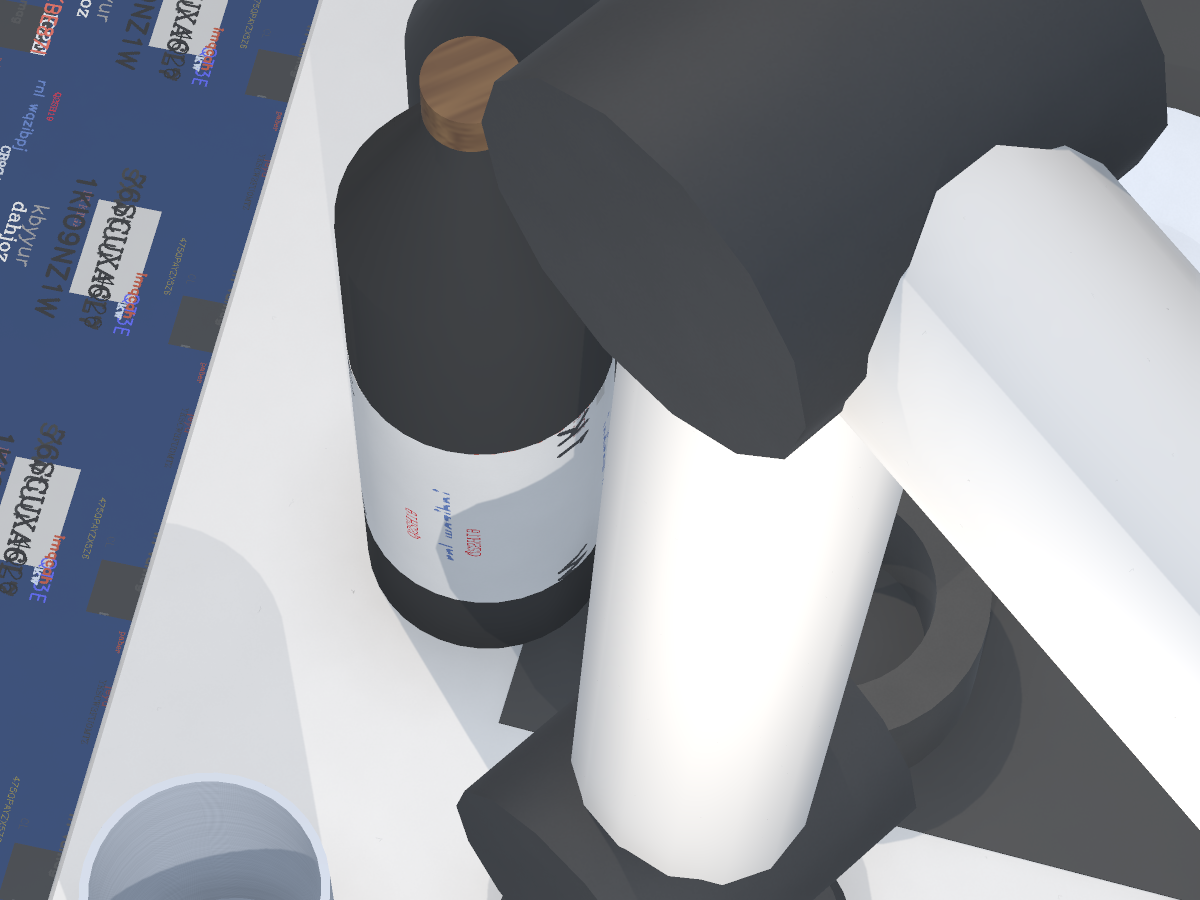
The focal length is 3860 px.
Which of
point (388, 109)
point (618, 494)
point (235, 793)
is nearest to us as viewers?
point (618, 494)

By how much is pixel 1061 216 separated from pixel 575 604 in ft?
2.113

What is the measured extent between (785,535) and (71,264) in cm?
154.6

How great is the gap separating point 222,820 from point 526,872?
5.92 inches

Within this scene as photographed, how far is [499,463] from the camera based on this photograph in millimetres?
1248

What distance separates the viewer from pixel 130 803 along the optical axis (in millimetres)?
1233

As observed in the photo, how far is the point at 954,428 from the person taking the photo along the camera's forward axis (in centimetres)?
75.0

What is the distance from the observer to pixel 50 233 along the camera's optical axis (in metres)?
2.395

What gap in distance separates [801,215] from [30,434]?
164.6 cm

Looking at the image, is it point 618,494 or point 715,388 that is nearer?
point 715,388

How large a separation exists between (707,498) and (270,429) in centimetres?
56.0

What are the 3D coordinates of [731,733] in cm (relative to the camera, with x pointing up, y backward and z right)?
(-7.4, -101.0, 3.4)

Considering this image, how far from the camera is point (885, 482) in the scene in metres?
0.889

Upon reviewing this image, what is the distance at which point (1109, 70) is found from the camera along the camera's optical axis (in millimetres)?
762

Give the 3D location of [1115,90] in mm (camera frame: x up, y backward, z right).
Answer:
(71, -764, 102)

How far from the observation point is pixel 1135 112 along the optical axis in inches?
30.46

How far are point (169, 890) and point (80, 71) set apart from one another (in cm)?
121.8

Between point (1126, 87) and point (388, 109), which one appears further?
point (388, 109)

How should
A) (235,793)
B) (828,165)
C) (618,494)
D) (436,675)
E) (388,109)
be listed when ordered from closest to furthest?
(828,165)
(618,494)
(235,793)
(436,675)
(388,109)

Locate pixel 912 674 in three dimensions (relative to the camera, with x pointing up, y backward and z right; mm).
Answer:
(-77, -1325, 107)

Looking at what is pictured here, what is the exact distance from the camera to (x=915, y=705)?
4.329 ft

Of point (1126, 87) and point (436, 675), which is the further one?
point (436, 675)

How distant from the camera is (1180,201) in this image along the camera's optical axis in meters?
1.457
